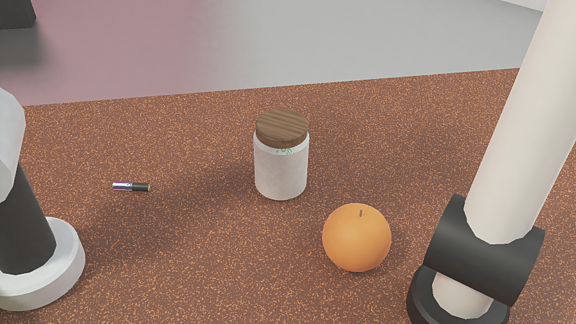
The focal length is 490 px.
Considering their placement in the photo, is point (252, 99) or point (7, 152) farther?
point (252, 99)

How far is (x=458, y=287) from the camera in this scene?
430 millimetres

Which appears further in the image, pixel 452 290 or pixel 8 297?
pixel 8 297

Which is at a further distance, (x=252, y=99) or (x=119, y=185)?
(x=252, y=99)

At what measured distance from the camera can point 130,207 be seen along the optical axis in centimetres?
59.2

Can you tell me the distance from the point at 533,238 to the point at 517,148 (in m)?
0.08

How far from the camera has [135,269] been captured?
0.53 m

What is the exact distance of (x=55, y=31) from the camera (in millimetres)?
2219

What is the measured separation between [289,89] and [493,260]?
472 mm

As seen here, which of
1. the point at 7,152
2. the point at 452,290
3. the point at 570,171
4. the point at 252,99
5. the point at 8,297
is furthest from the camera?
the point at 252,99

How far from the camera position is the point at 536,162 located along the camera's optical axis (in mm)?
357

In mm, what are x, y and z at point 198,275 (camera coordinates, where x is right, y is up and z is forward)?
(-95, -121, 522)

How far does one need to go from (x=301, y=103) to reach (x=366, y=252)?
0.33 metres

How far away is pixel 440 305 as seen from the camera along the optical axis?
460mm

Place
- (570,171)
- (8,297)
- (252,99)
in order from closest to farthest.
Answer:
(8,297)
(570,171)
(252,99)

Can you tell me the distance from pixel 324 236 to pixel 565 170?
14.61 inches

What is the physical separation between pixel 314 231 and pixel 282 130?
0.12m

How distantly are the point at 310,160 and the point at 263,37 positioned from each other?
5.438 feet

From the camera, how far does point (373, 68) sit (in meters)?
2.04

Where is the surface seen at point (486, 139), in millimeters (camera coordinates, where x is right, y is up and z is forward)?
(286, 33, 703)

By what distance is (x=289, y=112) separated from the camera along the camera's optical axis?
57.3 centimetres

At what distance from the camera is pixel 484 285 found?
39.9 centimetres

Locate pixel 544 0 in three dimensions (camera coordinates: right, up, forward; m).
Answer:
(1.282, 0.804, 2.444)
